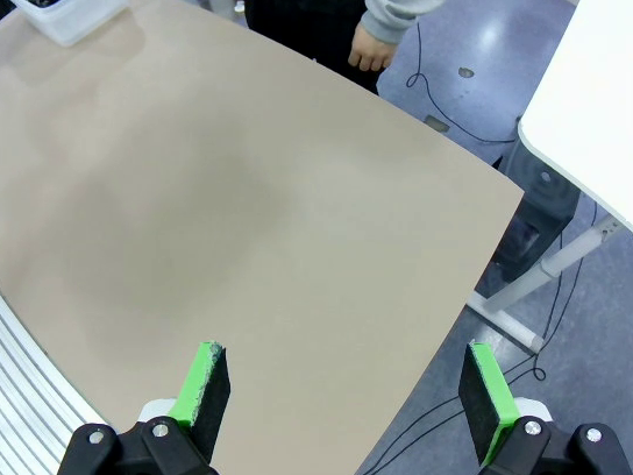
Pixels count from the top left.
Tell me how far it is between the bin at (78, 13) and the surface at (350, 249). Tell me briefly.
Estimated: 671 mm.
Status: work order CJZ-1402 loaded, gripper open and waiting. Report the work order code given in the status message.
The work order code is CJZ-1402.
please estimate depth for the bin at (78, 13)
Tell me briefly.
Estimated at 630 mm.
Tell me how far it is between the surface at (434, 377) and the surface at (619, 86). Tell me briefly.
Just about 1082 mm.
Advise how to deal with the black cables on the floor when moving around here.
Step over them; avoid snagging.
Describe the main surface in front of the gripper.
It is a large, plain beige tabletop with nothing on most of it.
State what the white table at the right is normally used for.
It is normally used as a raised flat surface to work at or put things on.
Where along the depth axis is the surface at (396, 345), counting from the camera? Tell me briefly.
484 mm or so.
